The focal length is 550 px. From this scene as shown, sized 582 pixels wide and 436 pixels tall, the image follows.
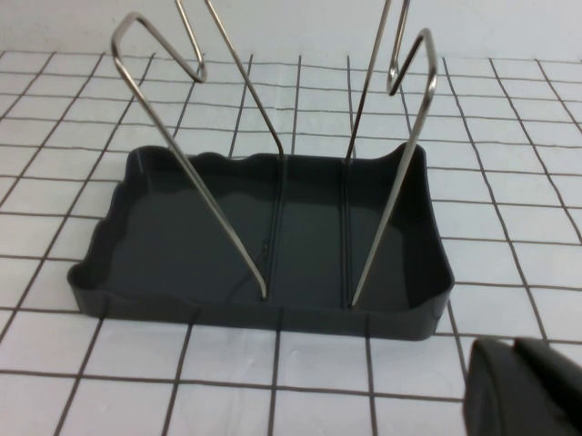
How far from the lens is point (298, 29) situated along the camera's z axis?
1.796 ft

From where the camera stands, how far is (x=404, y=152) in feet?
1.37

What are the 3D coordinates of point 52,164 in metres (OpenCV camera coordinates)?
(-0.176, -0.049, 0.416)

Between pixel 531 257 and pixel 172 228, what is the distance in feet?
0.78

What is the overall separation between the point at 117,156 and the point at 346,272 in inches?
8.09

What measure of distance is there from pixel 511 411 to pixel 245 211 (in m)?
0.31

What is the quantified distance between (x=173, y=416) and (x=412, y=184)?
0.23m

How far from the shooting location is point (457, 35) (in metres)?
0.55

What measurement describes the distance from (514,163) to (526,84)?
14.4 centimetres

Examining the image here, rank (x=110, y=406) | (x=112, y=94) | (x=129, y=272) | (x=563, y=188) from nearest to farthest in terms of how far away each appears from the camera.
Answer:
(x=110, y=406) → (x=129, y=272) → (x=563, y=188) → (x=112, y=94)

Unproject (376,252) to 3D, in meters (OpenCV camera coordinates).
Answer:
(0.056, 0.014, 0.354)

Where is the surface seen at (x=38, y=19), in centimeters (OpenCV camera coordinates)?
(-24.1, -20.4, 53.7)

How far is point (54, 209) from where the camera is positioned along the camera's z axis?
0.38m

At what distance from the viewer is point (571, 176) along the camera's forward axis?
1.430 ft

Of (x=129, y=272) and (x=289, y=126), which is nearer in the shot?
(x=129, y=272)

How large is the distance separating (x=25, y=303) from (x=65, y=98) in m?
0.24

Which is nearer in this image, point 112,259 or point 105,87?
point 112,259

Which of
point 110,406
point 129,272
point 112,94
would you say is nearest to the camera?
point 110,406

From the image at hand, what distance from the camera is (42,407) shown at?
0.886 feet

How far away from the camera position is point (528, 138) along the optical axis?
0.47 meters

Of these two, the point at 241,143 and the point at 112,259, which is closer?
the point at 112,259

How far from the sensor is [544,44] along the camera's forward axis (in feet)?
1.82

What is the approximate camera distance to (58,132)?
0.45 m
